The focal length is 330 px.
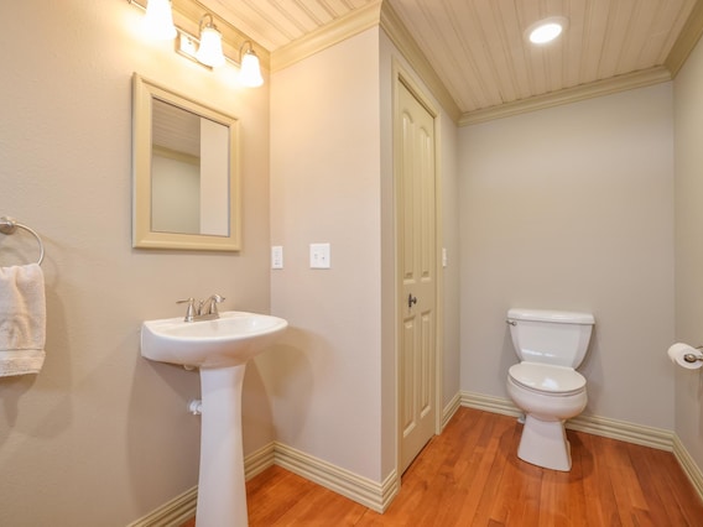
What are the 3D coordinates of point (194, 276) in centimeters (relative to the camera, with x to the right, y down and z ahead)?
(-70, 6, 145)

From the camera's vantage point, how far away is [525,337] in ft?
7.28

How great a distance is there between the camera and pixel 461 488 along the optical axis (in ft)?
5.39

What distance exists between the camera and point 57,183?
1.04 metres

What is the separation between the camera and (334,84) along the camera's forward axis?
160 centimetres

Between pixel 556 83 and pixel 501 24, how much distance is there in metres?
0.80

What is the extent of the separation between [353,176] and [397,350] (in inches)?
33.7

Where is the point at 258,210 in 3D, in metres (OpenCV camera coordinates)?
(-0.50, -0.28, 1.75)

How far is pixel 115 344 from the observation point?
1182 mm

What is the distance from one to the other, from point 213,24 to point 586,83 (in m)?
2.21

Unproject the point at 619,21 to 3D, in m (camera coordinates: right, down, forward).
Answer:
(1.25, -1.14, 1.63)

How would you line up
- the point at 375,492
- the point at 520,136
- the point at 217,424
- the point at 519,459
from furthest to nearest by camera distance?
1. the point at 520,136
2. the point at 519,459
3. the point at 375,492
4. the point at 217,424

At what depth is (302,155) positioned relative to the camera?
1.70m

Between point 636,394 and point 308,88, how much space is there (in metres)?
2.59

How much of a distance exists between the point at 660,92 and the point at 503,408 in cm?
221

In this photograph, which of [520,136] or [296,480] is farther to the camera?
[520,136]

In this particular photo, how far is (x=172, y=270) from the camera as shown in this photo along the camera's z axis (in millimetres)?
1363

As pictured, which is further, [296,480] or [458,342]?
[458,342]

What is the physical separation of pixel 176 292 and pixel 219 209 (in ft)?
1.44

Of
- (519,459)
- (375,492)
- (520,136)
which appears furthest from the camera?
(520,136)

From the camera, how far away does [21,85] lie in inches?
38.3

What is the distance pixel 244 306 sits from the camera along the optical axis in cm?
166

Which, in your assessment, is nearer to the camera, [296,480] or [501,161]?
[296,480]
